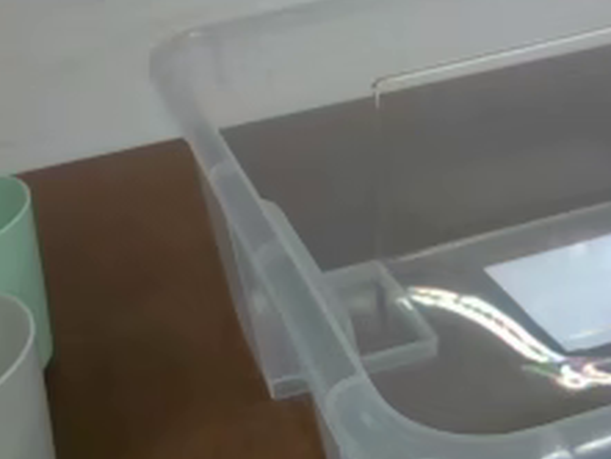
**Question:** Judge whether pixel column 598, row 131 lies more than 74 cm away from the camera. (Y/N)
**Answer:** N

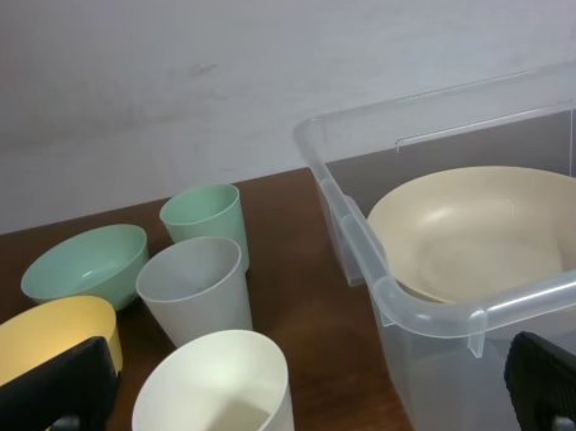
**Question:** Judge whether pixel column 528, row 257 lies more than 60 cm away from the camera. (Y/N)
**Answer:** N

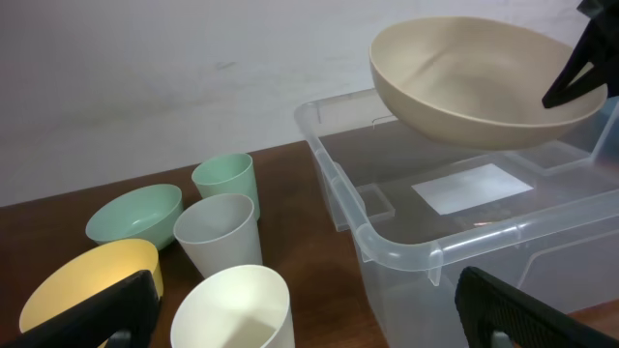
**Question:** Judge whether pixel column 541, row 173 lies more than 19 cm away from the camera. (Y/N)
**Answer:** Y

